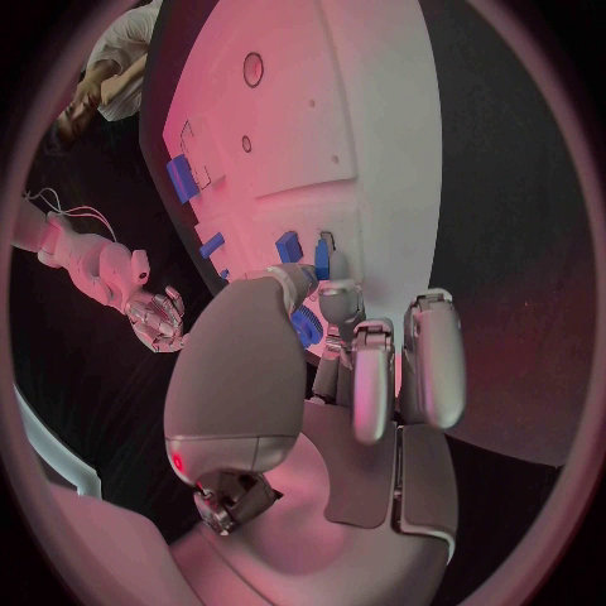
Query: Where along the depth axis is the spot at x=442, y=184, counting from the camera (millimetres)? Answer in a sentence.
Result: From where the picture was taken, the spot at x=442, y=184 is about 67 millimeters away.
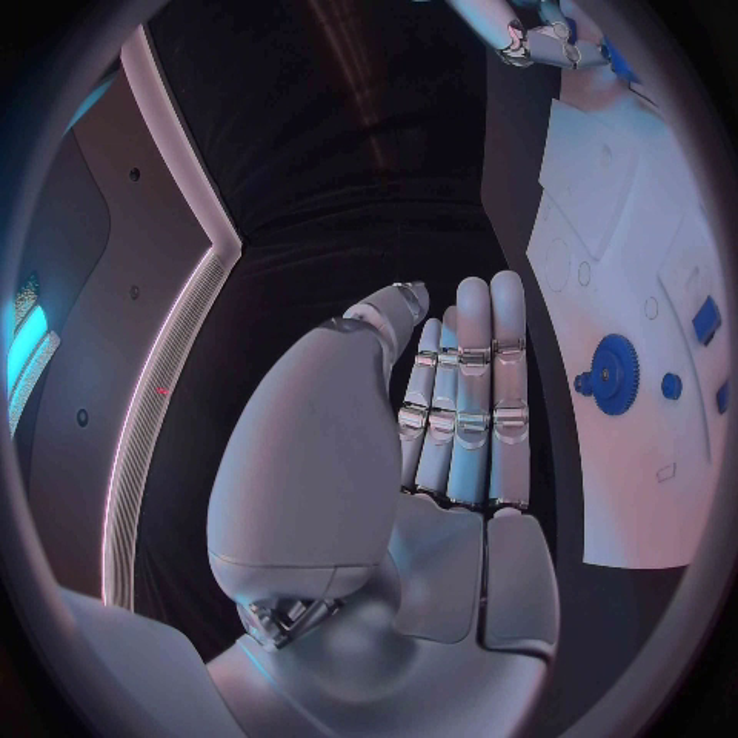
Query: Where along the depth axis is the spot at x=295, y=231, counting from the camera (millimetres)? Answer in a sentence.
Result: From where the picture was taken, the spot at x=295, y=231 is about 1185 millimeters away.
